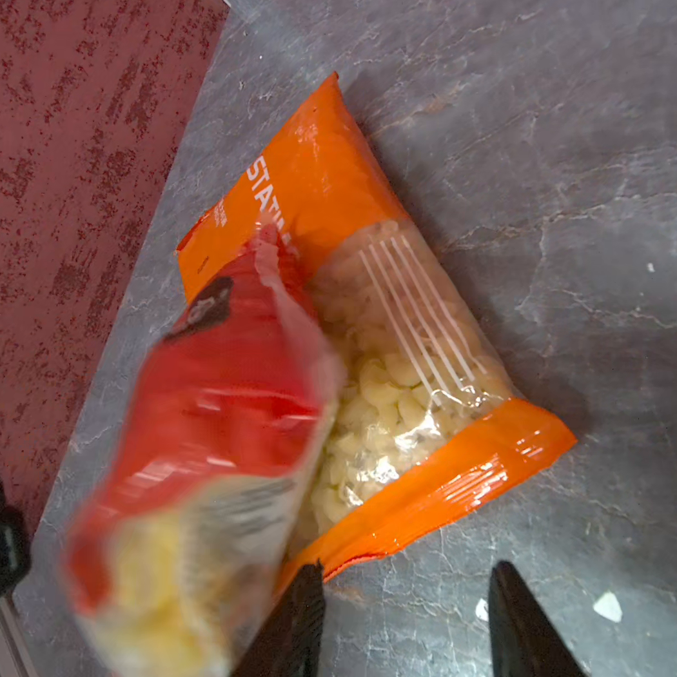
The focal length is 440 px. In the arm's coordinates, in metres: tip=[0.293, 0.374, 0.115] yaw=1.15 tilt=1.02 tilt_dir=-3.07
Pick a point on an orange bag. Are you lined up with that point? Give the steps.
Orange bag: pixel (437, 440)
Spot straight below the gripper: (548, 562)
Gap right in the image ≈ -0.027 m
Gap up in the image ≈ 0.041 m
Image right, in the arm's axes = (cos(yaw), sin(yaw)) = (cos(1.15), sin(1.15)) = (0.408, 0.913)
Image up, in the arm's axes = (-sin(yaw), cos(yaw)) = (-0.913, 0.408)
Move = gap right × image right + gap up × image up = -0.027 × (0.408, 0.913) + 0.041 × (-0.913, 0.408) = (-0.048, -0.008) m
Goal = tip + move = (0.293, 0.374) + (-0.048, -0.008) = (0.245, 0.366) m
Length of the move = √((-0.048)² + (-0.008)²) = 0.049 m
Lined up (within 0.02 m)? 0.049 ≥ 0.02, so no
